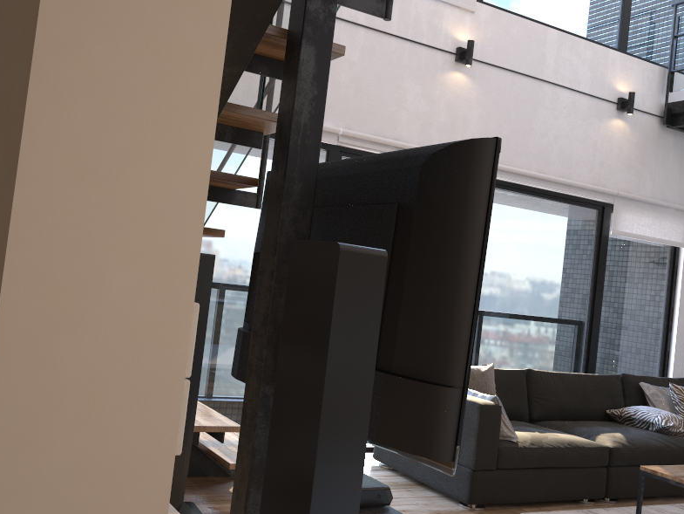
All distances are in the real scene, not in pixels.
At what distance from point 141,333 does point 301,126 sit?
5.42 ft

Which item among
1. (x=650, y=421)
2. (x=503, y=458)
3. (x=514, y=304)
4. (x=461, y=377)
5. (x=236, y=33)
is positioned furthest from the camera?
(x=514, y=304)

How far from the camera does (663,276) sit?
6.92 m

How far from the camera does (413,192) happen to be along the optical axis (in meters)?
1.86

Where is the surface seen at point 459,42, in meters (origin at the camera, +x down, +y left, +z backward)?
(-1.56, -0.85, -5.60)

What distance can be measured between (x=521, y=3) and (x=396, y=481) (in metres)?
3.70

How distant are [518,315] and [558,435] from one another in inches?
57.9

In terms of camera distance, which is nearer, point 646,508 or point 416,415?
point 416,415

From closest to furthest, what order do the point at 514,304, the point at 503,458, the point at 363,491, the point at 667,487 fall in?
the point at 363,491 < the point at 503,458 < the point at 667,487 < the point at 514,304

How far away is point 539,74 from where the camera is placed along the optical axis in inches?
236

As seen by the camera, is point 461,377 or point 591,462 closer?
point 461,377

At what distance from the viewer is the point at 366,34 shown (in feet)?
17.1

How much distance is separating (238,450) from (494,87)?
4.29 metres

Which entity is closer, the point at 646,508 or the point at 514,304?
the point at 646,508

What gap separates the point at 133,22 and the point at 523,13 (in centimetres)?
595

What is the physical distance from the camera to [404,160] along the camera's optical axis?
6.29ft

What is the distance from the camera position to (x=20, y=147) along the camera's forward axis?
0.48m

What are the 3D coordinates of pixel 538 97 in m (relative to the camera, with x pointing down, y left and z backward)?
(-1.24, -1.53, -6.00)

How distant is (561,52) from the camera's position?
6.11 m

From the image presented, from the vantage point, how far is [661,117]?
6.71m

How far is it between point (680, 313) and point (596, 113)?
1992 millimetres

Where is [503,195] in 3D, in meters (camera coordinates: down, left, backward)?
(-0.48, -1.24, -5.96)

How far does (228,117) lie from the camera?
8.16ft
